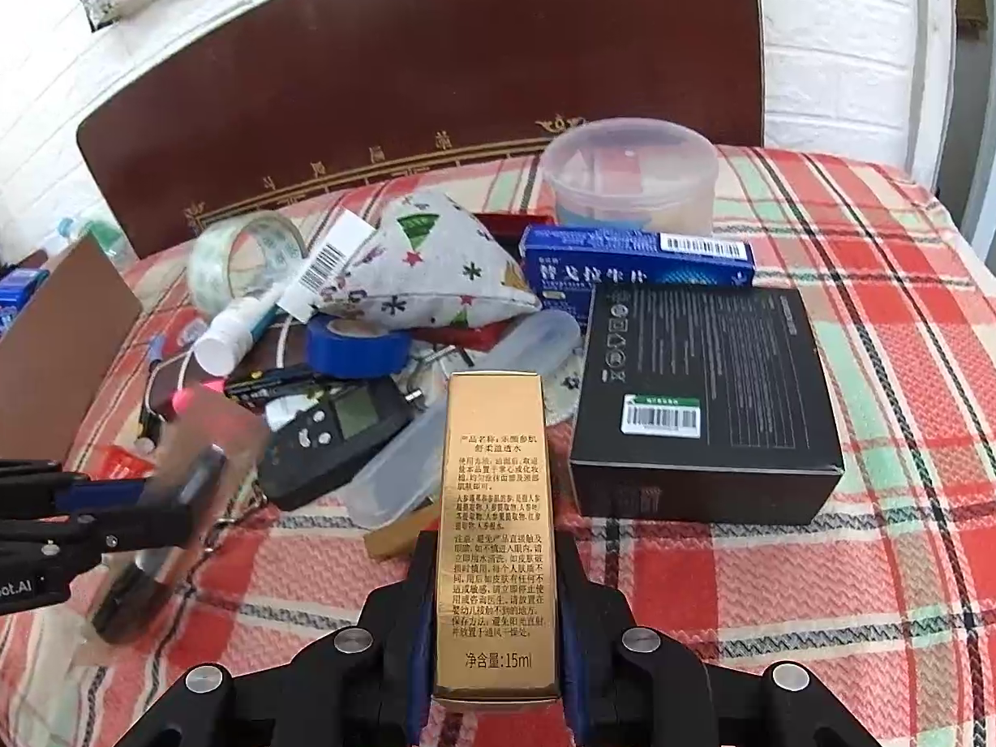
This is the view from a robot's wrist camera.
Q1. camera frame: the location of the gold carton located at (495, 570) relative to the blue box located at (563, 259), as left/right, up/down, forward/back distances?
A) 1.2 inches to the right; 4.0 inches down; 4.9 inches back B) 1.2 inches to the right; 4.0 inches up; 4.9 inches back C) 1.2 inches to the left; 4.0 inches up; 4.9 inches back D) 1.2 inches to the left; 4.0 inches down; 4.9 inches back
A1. D

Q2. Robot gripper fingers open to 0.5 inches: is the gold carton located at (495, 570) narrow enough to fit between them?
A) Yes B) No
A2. B

